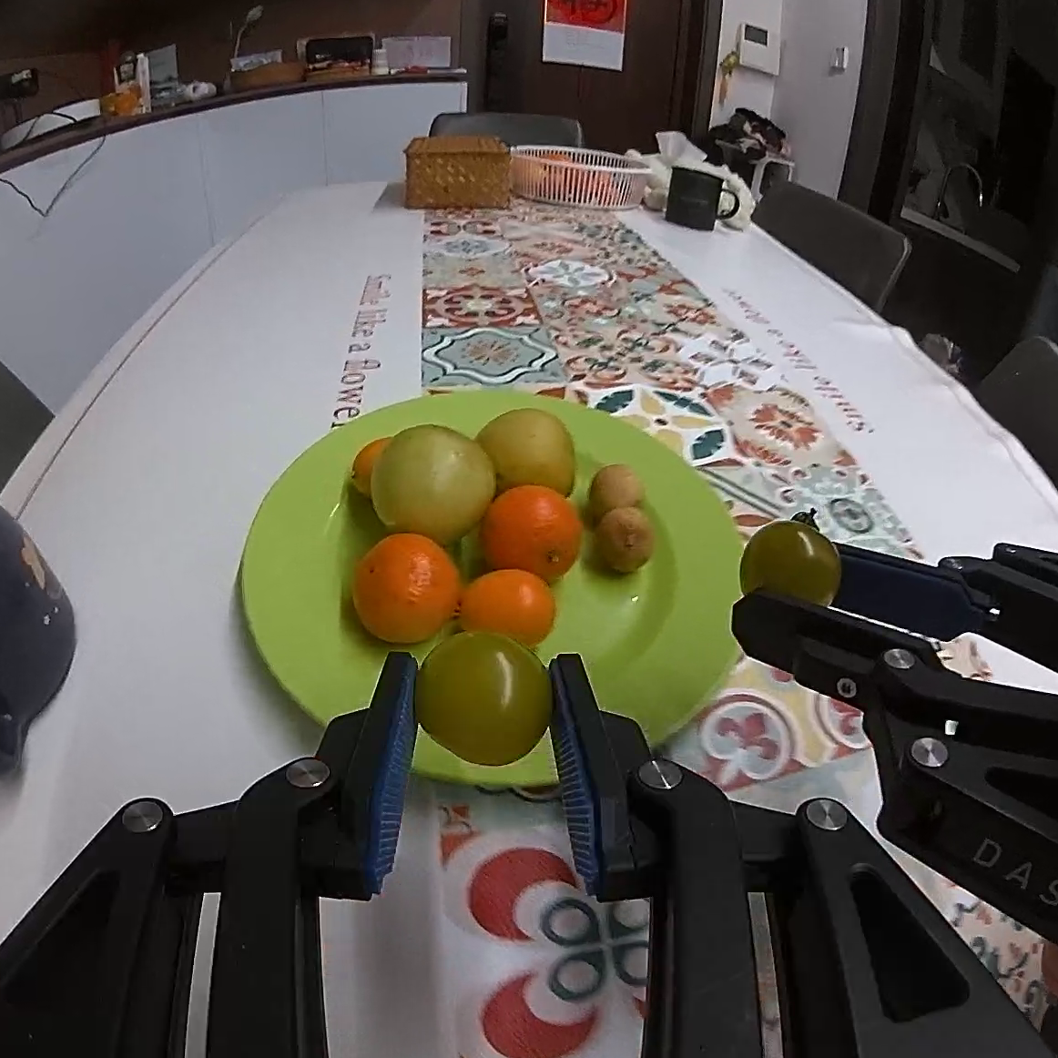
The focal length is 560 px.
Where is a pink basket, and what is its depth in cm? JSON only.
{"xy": [581, 174], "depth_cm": 72.4}
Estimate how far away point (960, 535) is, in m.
0.276
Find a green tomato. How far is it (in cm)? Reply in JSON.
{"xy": [485, 708], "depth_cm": 10.3}
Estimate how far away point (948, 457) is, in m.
0.342
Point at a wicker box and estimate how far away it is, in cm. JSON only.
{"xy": [458, 174], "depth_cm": 69.9}
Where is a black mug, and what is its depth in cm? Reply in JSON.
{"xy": [699, 197], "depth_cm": 71.1}
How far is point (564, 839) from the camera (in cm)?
16.6
